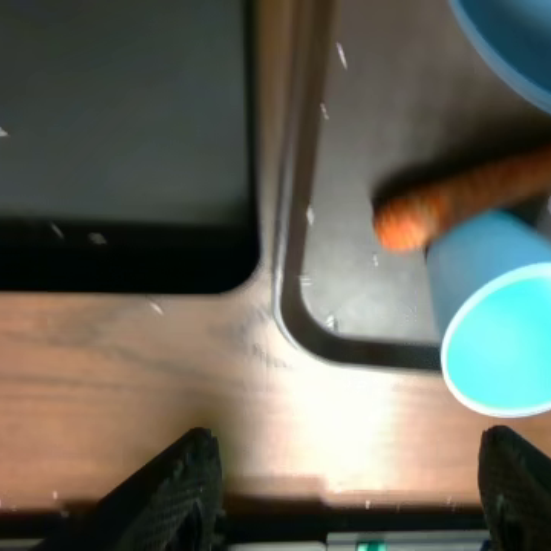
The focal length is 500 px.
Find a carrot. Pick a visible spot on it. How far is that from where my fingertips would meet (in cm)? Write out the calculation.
Where the fingertips would meet: pixel (340, 452), depth ≈ 9.5 cm
Carrot: pixel (418, 215), depth ≈ 24.2 cm
Forward = object depth - fingertip depth = 24.2 - 9.5 = 14.7 cm
Right of the fingertips ≈ 3.7 cm
Down from the fingertips ≈ -6.4 cm
Distance = √(forward² + right² + down²) = √(14.7² + 3.7² + (-6.4)²) = 16.5 cm
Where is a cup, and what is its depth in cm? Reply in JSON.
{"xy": [522, 305], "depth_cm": 25.5}
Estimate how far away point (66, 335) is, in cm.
29.1
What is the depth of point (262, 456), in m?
0.353
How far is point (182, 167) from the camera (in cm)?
24.4
